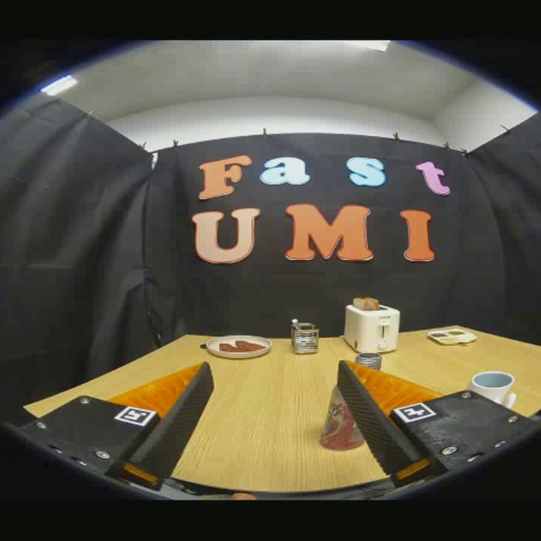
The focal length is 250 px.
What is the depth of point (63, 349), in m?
0.585
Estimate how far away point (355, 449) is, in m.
0.229
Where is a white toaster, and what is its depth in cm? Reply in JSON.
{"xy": [371, 325], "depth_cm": 63.3}
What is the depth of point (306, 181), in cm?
90.9
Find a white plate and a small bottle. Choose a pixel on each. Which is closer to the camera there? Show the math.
White plate: pixel (231, 339), depth ≈ 83.7 cm
Small bottle: pixel (341, 438), depth ≈ 22.8 cm
Compare the depths: 22.8 < 83.7
Answer: small bottle
